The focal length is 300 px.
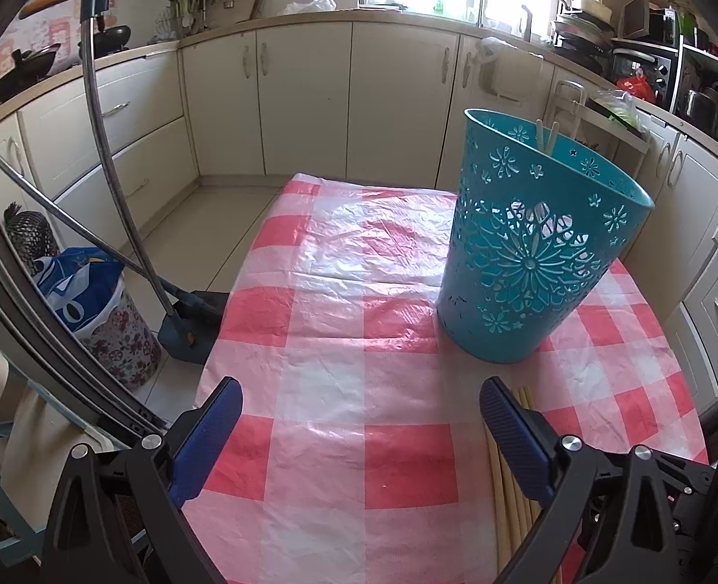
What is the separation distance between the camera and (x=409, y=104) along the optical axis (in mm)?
921

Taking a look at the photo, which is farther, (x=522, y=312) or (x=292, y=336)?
(x=292, y=336)

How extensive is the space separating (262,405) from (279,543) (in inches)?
3.60

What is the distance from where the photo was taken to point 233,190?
1.269 metres

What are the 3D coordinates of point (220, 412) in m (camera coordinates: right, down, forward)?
(-0.050, 0.043, 0.092)

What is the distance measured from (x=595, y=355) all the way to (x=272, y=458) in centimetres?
29.1

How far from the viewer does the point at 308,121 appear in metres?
1.022

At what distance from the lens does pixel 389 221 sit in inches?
13.04

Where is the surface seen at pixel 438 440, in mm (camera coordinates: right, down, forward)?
(51, 95, 168)

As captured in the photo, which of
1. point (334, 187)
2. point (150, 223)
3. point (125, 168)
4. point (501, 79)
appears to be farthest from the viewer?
point (150, 223)

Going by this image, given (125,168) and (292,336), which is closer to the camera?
(292,336)

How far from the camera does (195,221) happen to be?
3.600 feet

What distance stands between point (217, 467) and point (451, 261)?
0.207 m

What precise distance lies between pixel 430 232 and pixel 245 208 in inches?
41.26

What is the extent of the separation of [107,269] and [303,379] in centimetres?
54.9

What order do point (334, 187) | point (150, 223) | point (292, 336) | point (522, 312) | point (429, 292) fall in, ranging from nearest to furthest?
point (522, 312)
point (292, 336)
point (429, 292)
point (334, 187)
point (150, 223)

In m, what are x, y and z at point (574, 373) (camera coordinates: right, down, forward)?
(0.190, 0.071, 0.203)

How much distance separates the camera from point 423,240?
313 millimetres

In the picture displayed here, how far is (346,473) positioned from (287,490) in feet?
0.119

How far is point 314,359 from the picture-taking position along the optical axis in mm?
205

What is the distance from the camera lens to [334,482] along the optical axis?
146mm

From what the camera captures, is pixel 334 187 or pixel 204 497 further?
pixel 334 187

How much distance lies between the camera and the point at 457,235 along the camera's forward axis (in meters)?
0.185
